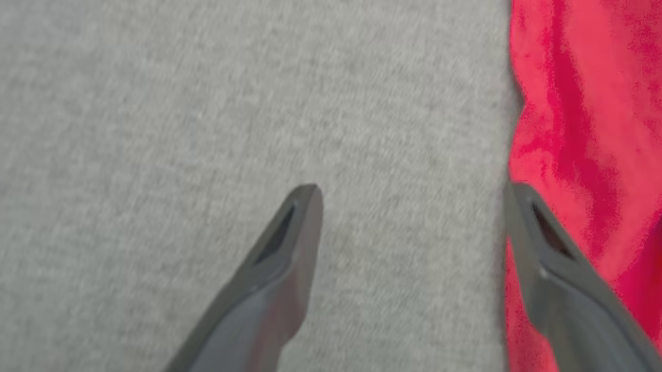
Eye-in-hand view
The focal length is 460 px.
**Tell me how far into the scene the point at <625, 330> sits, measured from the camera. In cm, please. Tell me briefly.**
Somewhere near 6.2 centimetres.

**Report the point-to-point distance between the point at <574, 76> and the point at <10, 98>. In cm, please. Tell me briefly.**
About 17.6 centimetres.

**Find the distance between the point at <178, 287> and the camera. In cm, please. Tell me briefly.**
Roughly 13.2 centimetres.

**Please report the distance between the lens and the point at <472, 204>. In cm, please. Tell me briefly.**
Somewhere near 14.2 centimetres.

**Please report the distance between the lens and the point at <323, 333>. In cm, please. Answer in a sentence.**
Its depth is about 13.0 centimetres.

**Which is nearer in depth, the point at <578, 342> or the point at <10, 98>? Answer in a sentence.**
The point at <578, 342> is closer to the camera.

